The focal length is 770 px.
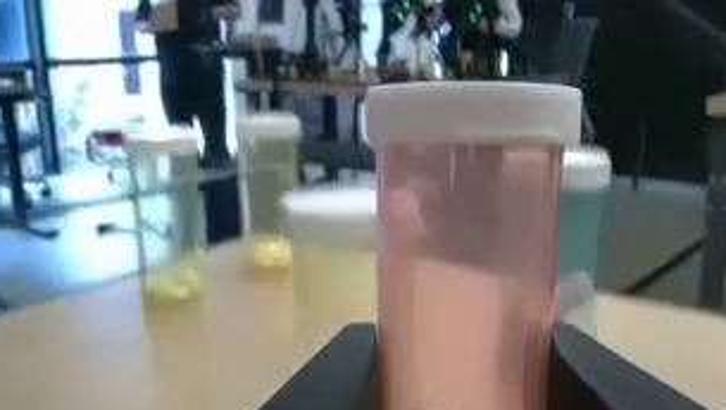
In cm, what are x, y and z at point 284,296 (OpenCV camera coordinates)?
(-2.9, 3.5, 29.0)

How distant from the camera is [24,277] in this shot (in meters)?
3.33

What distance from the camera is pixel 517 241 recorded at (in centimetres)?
9.2

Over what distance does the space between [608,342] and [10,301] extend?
3.17 m

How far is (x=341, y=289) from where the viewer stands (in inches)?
6.21

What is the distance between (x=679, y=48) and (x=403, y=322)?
13.974ft

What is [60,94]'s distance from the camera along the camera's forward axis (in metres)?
4.76

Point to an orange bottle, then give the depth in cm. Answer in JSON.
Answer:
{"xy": [462, 370], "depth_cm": 9.5}

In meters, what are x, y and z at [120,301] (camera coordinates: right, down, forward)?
(-0.089, 0.036, 0.288)

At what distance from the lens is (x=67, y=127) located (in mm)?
4808

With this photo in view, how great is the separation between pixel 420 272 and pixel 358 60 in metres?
3.83

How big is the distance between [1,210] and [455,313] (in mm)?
4577

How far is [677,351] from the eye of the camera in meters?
0.23

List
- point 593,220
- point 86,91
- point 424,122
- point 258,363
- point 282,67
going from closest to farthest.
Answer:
point 424,122 → point 593,220 → point 258,363 → point 282,67 → point 86,91

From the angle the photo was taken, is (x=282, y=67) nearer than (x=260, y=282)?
No

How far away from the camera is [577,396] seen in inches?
3.46

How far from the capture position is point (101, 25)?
4892 millimetres

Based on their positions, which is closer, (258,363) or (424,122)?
(424,122)
